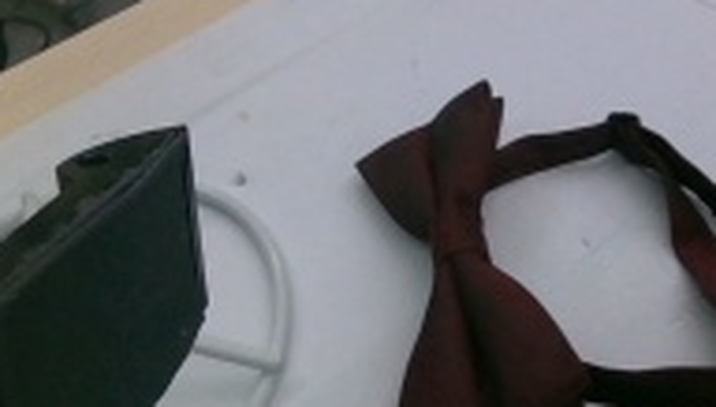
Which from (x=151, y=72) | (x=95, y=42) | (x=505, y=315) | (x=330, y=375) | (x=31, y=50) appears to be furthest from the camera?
(x=31, y=50)

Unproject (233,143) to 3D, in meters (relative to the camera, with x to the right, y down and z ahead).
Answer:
(-0.047, -0.024, 0.320)

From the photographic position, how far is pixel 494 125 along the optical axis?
0.266 meters

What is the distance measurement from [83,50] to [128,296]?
1.169ft

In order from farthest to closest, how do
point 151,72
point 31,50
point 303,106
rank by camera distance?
point 31,50 > point 151,72 > point 303,106

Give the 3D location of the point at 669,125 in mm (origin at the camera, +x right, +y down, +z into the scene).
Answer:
(114, -28, 283)

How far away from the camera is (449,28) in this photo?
0.341 m

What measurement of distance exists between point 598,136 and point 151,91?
18.7cm

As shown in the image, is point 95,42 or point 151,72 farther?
point 95,42

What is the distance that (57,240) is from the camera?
0.236 ft

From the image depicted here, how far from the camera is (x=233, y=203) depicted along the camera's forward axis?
29.4cm

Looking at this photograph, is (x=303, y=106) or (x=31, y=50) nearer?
(x=303, y=106)

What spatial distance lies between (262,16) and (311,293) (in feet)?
0.502

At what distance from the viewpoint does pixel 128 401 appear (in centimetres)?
8.1

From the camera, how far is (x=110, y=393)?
0.257 ft

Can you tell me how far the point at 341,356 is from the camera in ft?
0.827

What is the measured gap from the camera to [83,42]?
16.39 inches

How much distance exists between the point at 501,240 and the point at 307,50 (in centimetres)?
13.2

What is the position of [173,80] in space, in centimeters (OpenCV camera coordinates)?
(-7.6, -5.3, 35.2)

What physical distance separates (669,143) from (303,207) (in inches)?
5.05

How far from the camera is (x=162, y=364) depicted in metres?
0.088

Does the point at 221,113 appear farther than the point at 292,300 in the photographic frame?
Yes

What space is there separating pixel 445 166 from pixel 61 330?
0.195 metres
